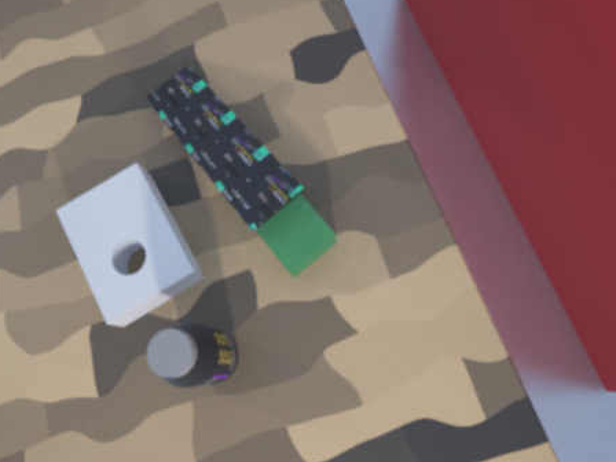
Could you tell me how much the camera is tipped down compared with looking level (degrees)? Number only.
76

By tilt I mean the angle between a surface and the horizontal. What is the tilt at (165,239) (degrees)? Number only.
1

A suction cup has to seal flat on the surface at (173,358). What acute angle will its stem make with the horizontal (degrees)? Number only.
90

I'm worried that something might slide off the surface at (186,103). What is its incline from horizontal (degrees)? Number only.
14

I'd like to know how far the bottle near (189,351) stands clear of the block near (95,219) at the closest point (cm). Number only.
3.9

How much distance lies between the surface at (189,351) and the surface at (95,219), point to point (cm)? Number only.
18.0

